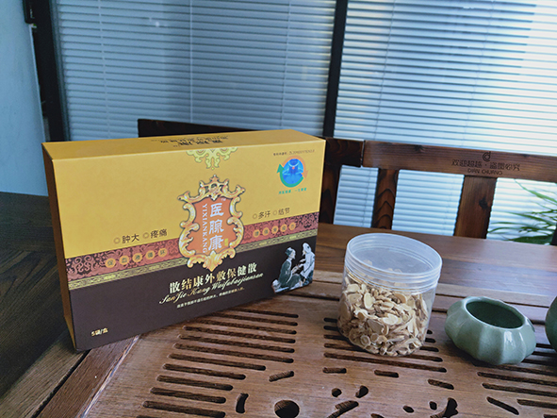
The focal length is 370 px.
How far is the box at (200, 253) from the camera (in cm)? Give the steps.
Edge pixels: (52, 228), (317, 228)
Real size ~ 28.8 cm
Apparent size = 317 - 52 = 265 px
Distance from the camera = focal length * real size / apparent size = 370 * 28.8 / 265 = 40.2 cm
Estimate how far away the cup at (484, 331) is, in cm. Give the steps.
Edge pixels: (444, 330), (534, 330)
Real size ~ 8.9 cm
Apparent size = 534 - 444 = 90 px
Distance from the camera = focal length * real size / apparent size = 370 * 8.9 / 90 = 36.6 cm
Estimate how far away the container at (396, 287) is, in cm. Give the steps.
Edge pixels: (389, 234), (390, 356)
Real size ~ 12.5 cm
Apparent size = sqrt((390 - 389)**2 + (356 - 234)**2) = 122 px
Distance from the camera = focal length * real size / apparent size = 370 * 12.5 / 122 = 37.9 cm
